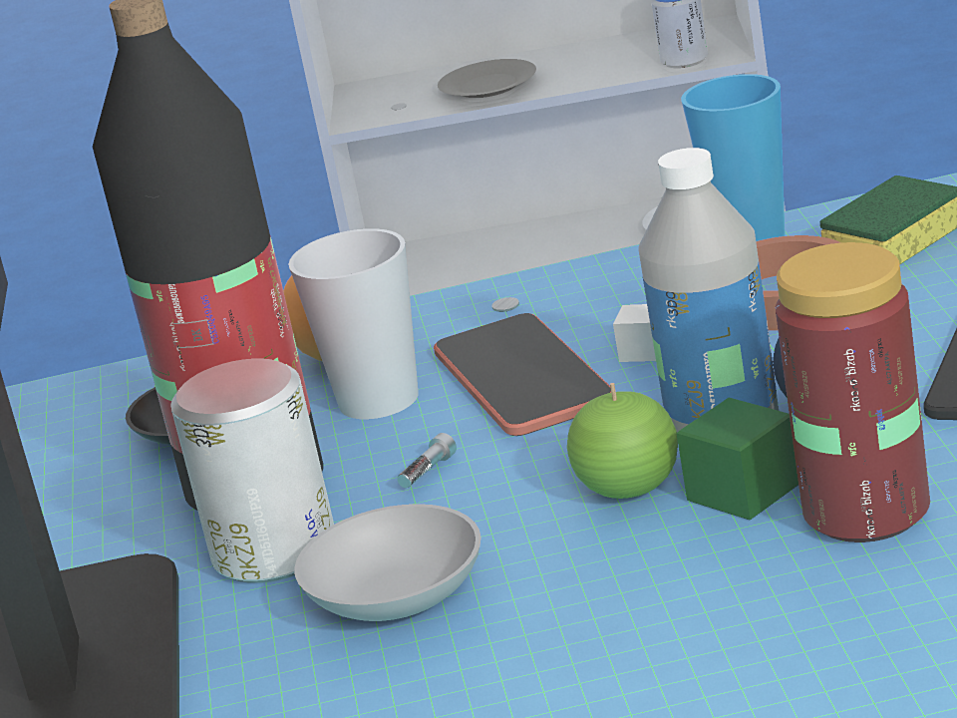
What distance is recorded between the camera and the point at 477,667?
1226 millimetres

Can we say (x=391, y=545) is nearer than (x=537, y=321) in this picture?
Yes

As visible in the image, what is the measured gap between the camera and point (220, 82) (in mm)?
4552

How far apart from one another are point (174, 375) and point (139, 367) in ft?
0.85

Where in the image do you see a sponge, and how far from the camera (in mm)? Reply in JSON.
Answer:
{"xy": [896, 216], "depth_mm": 1573}

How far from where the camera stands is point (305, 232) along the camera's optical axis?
12.382ft

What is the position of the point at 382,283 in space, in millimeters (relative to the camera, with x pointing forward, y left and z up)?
(1462, 60, 47)

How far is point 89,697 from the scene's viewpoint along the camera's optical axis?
4.092 ft

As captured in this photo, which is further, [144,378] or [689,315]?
[144,378]

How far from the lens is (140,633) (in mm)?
1297

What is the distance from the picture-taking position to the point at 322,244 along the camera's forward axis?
1513 mm

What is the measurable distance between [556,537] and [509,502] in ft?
0.18

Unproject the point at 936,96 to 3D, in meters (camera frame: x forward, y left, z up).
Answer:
(3.824, -0.743, 0.426)

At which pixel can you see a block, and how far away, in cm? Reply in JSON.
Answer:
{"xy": [634, 334], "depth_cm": 150.4}

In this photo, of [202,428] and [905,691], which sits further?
[202,428]

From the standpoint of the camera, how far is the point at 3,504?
1.21m

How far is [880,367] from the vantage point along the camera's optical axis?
121.9 cm

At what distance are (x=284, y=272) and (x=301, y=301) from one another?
216.3 cm

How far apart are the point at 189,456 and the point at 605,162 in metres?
2.32
